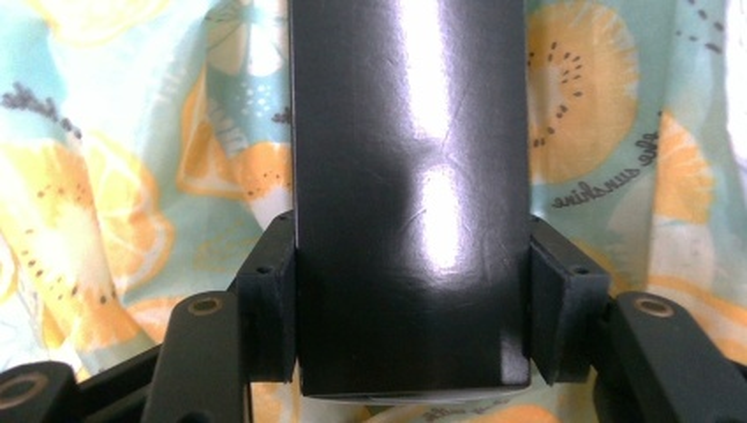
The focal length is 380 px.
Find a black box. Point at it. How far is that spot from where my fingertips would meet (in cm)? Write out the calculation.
Where the fingertips would meet: pixel (402, 240), depth ≈ 11.2 cm
Black box: pixel (409, 189), depth ≈ 8.5 cm
Forward = object depth − fingertip depth = 8.5 − 11.2 = -2.7 cm
Right of the fingertips ≈ -0.1 cm
Down from the fingertips ≈ -1.3 cm
Distance = √(forward² + right² + down²) = √((-2.7)² + (-0.1)² + (-1.3)²) = 3.0 cm
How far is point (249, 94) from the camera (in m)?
0.124
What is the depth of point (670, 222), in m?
0.074
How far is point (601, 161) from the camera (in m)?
0.096
